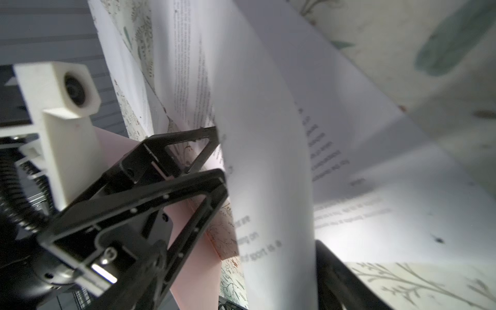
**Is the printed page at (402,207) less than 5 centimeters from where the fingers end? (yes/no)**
no

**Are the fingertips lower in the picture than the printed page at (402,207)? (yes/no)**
yes

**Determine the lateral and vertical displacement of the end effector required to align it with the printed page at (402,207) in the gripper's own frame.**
right by 8.5 centimeters and up by 2.3 centimeters

